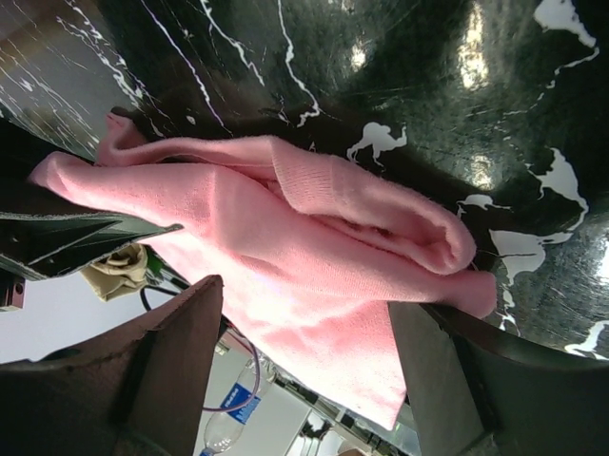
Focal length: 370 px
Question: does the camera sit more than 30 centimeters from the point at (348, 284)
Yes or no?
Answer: no

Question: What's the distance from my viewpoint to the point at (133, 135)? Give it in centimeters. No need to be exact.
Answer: 18 centimeters

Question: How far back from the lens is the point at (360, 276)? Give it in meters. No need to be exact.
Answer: 0.11 meters

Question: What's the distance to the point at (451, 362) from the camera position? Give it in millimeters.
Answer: 85 millimeters

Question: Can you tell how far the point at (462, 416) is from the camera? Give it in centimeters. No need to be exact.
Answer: 8 centimeters

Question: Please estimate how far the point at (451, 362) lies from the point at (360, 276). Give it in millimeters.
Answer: 35 millimeters

